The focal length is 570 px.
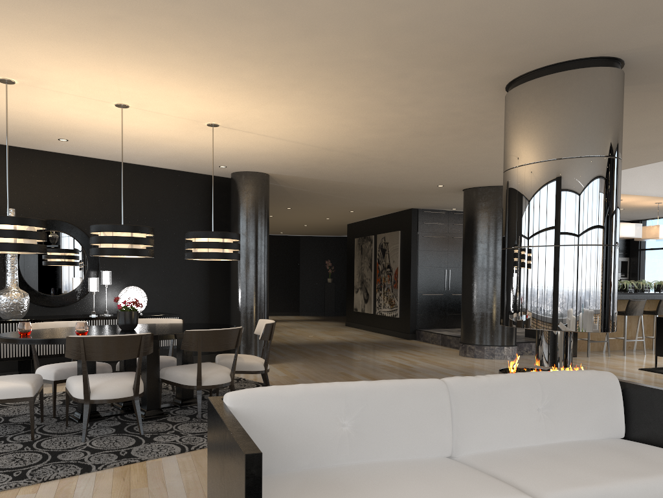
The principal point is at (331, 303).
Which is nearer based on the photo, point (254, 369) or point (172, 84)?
point (172, 84)

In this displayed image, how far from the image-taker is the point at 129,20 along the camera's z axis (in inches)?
132

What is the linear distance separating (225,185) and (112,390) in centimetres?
479

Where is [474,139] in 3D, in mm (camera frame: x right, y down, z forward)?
(1525, -1743, 6078)

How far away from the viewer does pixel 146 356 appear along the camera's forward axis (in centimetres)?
492

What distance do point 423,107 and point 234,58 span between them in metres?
1.82

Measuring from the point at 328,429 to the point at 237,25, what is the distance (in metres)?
2.49

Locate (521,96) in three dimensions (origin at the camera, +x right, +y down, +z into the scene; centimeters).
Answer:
(138, -151, 416)

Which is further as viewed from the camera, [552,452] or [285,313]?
[285,313]

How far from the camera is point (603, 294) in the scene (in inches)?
153

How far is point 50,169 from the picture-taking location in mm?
6869

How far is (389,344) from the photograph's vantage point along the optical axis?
36.2ft

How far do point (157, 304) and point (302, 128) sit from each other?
11.4 ft

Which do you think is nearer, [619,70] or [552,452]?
[552,452]

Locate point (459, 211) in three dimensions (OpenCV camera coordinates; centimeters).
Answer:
(273, -198, 1218)

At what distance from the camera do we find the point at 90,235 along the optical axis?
720 centimetres

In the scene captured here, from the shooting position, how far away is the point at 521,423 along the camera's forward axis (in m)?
2.57

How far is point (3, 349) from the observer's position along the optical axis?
6.07 metres

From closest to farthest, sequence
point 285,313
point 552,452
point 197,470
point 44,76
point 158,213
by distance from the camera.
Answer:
point 552,452
point 197,470
point 44,76
point 158,213
point 285,313

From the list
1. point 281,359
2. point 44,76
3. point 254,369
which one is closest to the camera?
point 44,76

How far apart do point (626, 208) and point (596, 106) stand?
877 centimetres

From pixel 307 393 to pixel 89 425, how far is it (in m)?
3.13

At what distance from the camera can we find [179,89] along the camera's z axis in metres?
4.57
